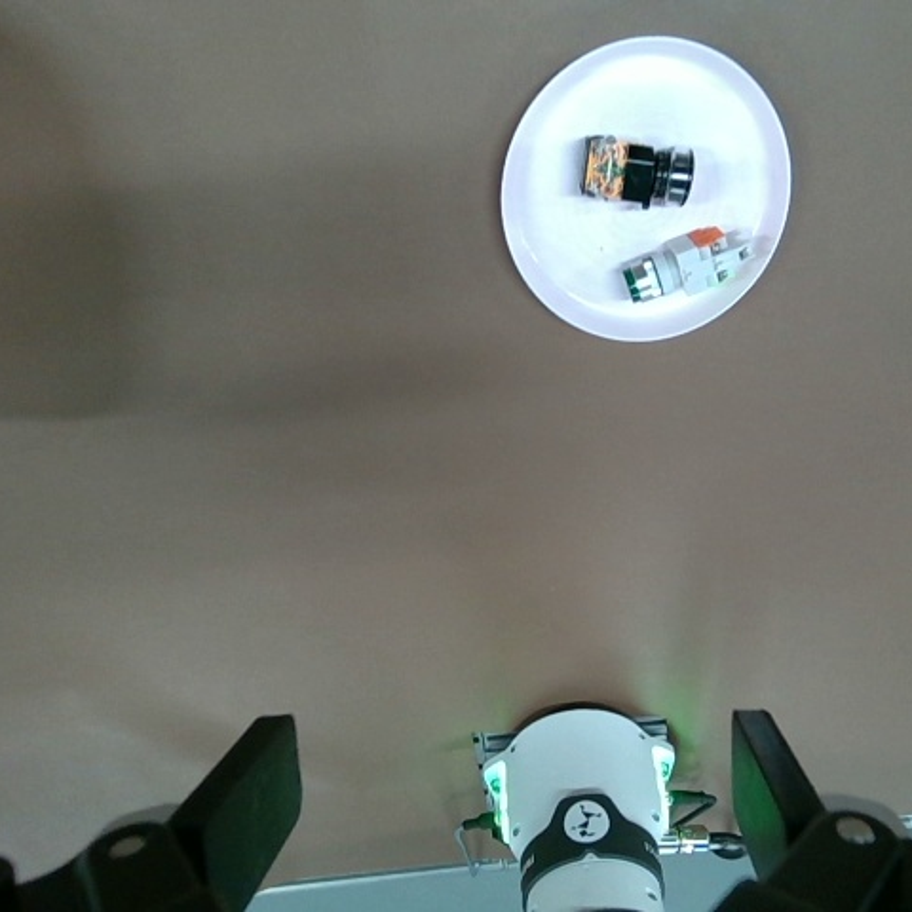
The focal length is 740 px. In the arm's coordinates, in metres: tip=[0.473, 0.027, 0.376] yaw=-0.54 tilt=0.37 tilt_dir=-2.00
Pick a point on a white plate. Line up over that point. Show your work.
White plate: at (582, 251)
Where the gripper would land: (516, 284)
Offset right in the image ≈ 0.045 m
Offset up in the image ≈ 0.022 m
Image right, in the arm's axes = (cos(yaw), sin(yaw)) = (cos(-0.54), sin(-0.54)) = (0.858, -0.514)
Image up, in the arm's axes = (-sin(yaw), cos(yaw)) = (0.514, 0.858)
Move = offset right × image right + offset up × image up = 0.045 × (0.858, -0.514) + 0.022 × (0.514, 0.858) = (0.050, -0.004) m
New position = tip + move = (0.473, 0.027) + (0.050, -0.004) = (0.523, 0.023) m
Length of the move = √(0.050² + (-0.004)²) = 0.050 m
Already lined up (within 0.02 m)? 0.050 ≥ 0.02, so no
